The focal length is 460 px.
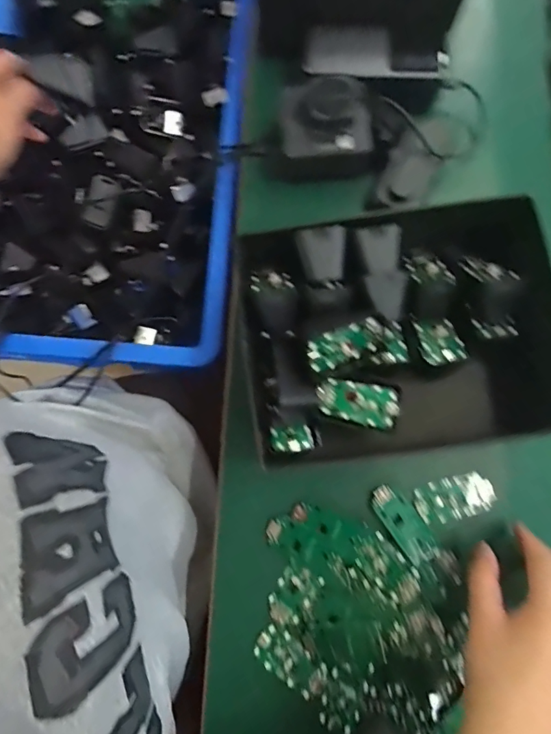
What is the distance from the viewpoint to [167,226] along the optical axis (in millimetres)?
592

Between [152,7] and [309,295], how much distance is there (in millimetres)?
581

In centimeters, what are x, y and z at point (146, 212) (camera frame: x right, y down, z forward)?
(-17.0, -20.3, 58.9)

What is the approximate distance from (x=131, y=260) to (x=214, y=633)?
434 millimetres

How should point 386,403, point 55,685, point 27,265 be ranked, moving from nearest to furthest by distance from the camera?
point 55,685
point 386,403
point 27,265

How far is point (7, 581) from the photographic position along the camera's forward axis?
19.8 centimetres

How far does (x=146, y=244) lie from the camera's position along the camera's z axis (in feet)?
1.937

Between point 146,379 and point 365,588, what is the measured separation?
1.125 feet

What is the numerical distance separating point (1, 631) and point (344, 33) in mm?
503

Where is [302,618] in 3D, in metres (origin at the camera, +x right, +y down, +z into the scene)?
(0.022, 0.208, 0.382)

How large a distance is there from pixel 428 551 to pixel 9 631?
0.311 m

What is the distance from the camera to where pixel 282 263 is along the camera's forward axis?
0.393 metres

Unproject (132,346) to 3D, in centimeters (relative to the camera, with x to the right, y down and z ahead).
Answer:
(-14.3, -2.1, 45.2)

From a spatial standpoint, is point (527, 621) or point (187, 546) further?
point (187, 546)

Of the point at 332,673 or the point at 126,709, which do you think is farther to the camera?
the point at 332,673

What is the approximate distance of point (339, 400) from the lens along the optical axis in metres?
0.379

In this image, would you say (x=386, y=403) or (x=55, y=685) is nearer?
(x=55, y=685)

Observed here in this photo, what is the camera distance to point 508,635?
0.301 metres

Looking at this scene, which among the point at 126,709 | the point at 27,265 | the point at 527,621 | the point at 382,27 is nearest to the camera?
the point at 126,709

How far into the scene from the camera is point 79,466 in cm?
26.0

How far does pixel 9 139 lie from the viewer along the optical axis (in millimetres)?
399

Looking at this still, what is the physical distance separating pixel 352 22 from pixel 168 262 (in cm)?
32.2

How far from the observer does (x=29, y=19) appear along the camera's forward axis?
1.930 feet
